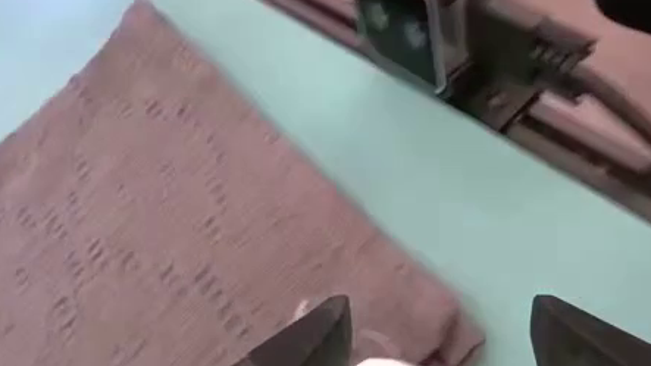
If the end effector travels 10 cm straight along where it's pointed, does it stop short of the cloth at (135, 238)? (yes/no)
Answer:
no
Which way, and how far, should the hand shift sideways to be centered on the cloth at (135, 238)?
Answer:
left by 11.3 cm
